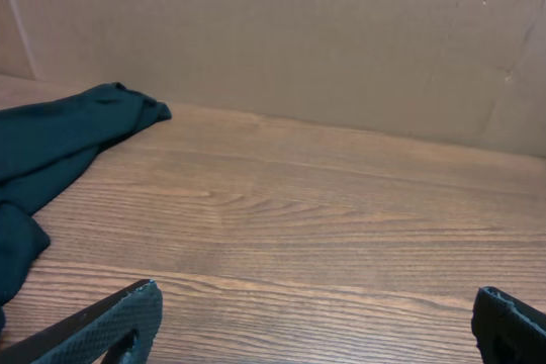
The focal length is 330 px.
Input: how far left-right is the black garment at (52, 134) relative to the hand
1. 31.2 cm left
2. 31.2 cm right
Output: 1
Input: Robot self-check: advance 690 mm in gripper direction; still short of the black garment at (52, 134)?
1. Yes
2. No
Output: 2
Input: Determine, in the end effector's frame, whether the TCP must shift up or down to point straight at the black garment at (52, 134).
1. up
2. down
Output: 2
